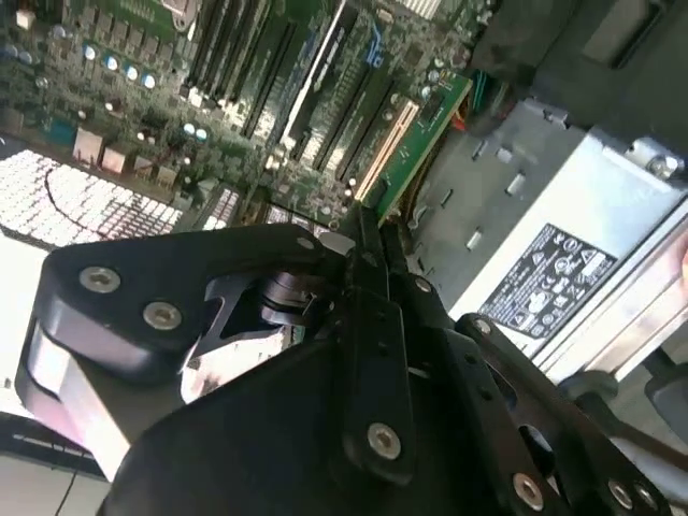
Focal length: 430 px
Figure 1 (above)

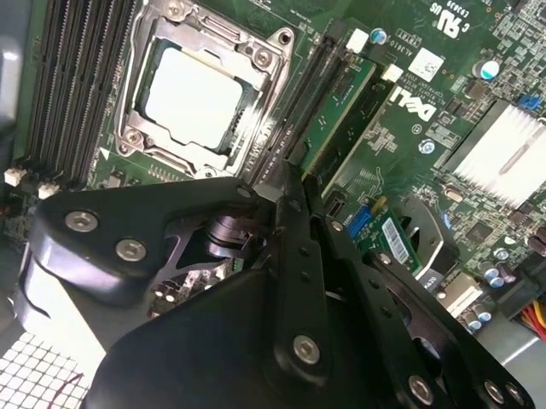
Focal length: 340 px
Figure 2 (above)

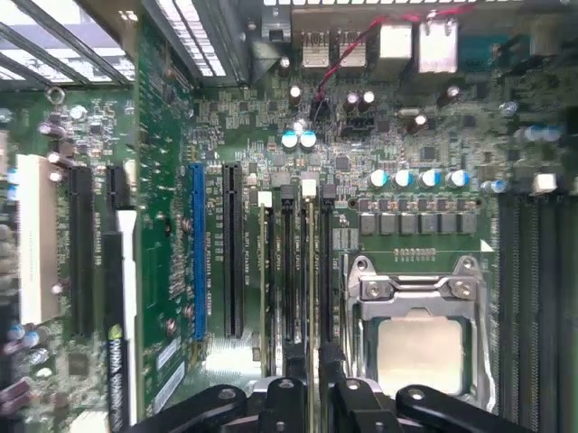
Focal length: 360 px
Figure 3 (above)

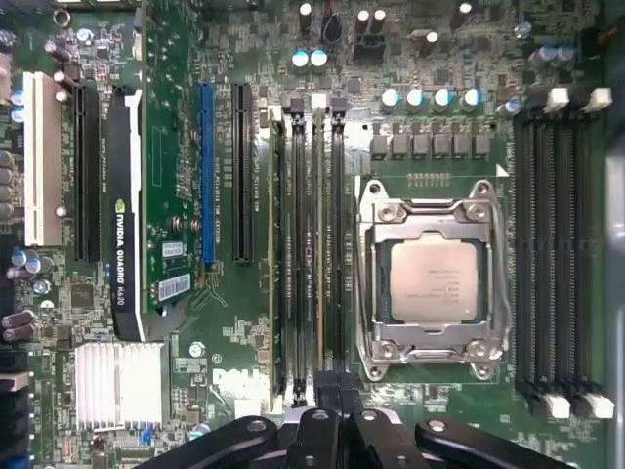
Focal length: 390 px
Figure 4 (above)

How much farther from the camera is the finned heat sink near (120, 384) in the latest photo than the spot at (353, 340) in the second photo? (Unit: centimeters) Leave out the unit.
11.1
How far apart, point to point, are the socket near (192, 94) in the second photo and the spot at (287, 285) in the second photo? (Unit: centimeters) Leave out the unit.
12.7
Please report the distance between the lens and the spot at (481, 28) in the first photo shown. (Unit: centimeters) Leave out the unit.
29.6
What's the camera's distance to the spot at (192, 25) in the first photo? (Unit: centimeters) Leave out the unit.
28.7
